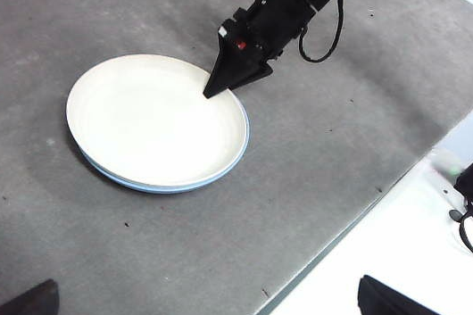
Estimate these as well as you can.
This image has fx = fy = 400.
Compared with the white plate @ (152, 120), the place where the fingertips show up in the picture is lower.
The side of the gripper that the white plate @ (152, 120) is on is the left.
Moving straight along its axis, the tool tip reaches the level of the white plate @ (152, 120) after 37.5 centimeters.
